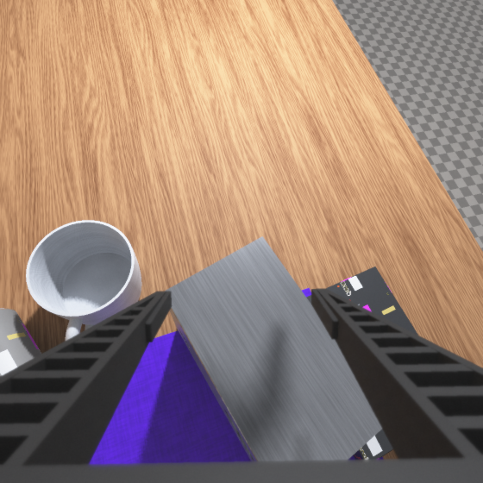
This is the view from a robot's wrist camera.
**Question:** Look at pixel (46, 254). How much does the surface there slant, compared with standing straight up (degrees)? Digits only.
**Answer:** 1

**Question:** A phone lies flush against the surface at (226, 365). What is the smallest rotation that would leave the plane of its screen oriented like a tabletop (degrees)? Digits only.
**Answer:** 0

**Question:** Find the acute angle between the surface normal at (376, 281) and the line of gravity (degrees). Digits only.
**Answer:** 0

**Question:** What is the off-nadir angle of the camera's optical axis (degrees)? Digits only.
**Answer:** 25

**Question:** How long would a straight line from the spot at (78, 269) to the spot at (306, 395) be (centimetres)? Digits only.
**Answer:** 25.1

